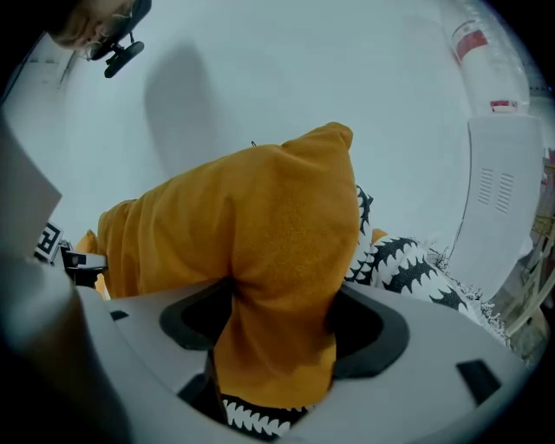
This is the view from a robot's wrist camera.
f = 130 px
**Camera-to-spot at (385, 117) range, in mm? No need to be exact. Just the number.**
370

